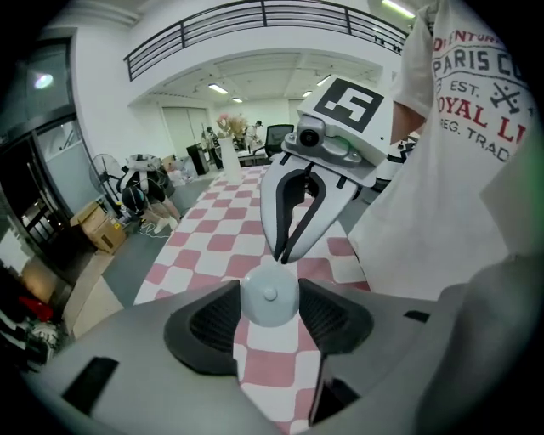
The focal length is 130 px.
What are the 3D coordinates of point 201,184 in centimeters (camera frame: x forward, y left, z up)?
(290.8, 164.6, 83.3)

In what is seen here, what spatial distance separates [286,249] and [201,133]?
258.12 inches

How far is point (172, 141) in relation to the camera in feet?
10.31

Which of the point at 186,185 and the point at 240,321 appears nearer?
the point at 240,321

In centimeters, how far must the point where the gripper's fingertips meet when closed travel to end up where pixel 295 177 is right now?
10.1

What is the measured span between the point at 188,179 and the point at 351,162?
4.04 metres

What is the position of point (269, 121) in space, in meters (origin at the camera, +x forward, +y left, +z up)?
(5.589, -0.027, 4.900)

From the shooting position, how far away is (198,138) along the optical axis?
448.5 centimetres

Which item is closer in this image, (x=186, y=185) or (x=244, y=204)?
(x=244, y=204)

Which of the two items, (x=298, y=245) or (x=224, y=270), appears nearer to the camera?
(x=298, y=245)

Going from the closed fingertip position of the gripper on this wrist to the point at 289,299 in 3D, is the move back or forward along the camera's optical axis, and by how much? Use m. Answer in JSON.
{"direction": "back", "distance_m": 0.022}

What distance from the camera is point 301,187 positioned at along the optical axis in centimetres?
15.1

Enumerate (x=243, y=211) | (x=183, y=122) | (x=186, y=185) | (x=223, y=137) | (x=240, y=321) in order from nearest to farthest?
(x=240, y=321) → (x=243, y=211) → (x=223, y=137) → (x=186, y=185) → (x=183, y=122)

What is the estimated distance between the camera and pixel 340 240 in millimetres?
339

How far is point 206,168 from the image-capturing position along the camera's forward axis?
13.372 ft

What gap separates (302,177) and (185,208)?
2.46 metres

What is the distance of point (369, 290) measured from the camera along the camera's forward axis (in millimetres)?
223

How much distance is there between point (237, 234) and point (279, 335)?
0.28 m

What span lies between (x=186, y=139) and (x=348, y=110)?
5.56 meters

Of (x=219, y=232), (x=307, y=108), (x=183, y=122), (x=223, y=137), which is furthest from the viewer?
(x=183, y=122)

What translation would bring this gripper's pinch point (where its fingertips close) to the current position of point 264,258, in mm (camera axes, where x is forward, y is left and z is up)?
(209, 18, -50)

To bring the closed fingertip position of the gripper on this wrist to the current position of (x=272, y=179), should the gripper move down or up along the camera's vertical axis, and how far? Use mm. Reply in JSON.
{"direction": "up", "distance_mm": 94}

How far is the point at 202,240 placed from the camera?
1.255 ft

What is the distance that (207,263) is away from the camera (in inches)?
12.40

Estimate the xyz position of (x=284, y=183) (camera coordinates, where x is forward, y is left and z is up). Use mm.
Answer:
(128, -16, 36)

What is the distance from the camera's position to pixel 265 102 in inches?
194.73

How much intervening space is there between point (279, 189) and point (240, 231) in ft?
0.98
